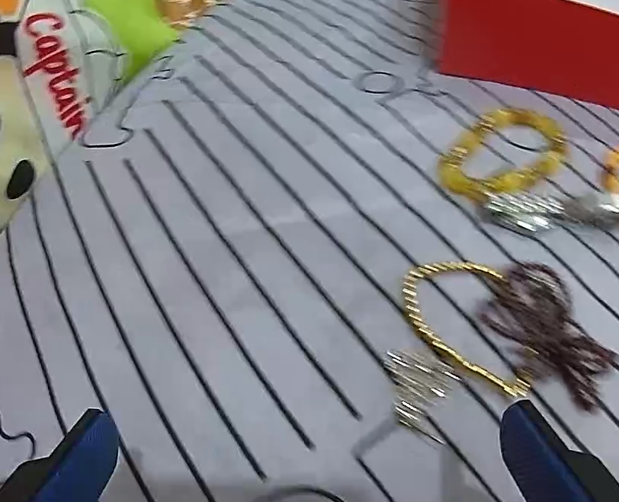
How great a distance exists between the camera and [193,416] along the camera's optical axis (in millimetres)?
152

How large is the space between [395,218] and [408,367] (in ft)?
0.225

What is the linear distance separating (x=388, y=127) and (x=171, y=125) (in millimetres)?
118

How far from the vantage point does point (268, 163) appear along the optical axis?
22.4 cm

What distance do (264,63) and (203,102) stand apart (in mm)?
51

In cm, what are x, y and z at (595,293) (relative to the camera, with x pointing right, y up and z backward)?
(12.1, -1.7, -17.2)

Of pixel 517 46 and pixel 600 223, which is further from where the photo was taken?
pixel 517 46

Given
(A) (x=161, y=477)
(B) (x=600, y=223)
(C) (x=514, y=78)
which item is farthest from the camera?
(C) (x=514, y=78)

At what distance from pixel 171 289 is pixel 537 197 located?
168 millimetres

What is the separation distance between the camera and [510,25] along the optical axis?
0.227 meters

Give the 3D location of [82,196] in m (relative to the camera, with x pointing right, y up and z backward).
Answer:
(-0.115, 0.028, -0.218)

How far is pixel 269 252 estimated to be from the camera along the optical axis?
192 millimetres

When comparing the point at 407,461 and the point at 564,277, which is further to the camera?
the point at 564,277

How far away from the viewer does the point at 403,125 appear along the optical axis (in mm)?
236

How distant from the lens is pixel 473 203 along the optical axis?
0.667 ft

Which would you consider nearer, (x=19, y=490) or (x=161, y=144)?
(x=19, y=490)

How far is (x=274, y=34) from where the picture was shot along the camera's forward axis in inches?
11.96

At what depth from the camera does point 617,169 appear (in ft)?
0.688

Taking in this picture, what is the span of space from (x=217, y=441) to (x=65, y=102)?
219 mm

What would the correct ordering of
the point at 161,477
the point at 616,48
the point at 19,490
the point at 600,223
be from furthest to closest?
the point at 616,48 → the point at 600,223 → the point at 161,477 → the point at 19,490

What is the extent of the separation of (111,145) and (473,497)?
0.241 m

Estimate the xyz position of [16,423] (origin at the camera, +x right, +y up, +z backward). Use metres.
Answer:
(-0.114, -0.066, -0.147)

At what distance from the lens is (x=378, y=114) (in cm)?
24.3
